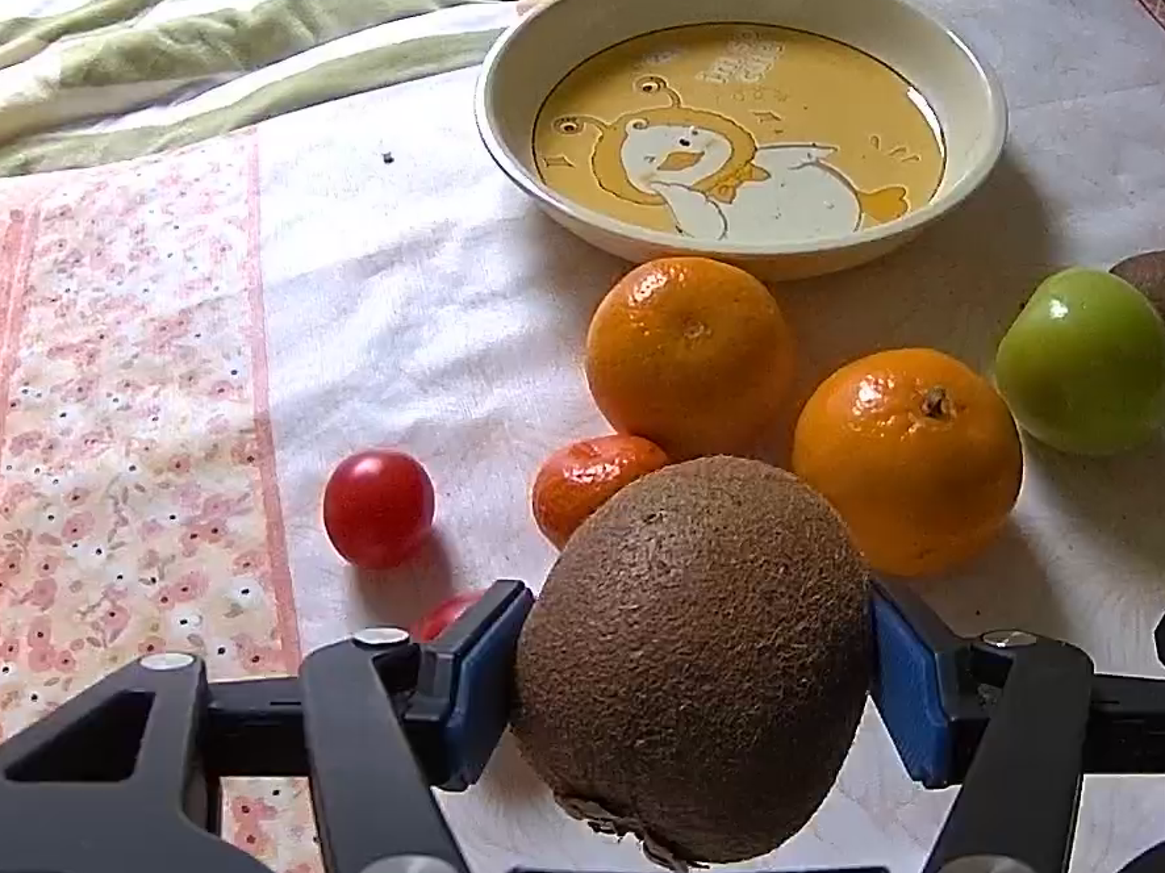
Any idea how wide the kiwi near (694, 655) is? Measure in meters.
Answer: 0.048 meters
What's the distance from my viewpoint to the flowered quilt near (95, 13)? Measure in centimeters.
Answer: 80.6 centimeters
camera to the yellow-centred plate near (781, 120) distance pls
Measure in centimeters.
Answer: 39.2 centimeters
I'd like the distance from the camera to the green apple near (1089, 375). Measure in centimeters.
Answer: 26.8 centimeters
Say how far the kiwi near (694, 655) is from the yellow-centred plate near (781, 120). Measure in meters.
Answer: 0.306 meters
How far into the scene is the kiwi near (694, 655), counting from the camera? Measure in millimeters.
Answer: 123 millimeters
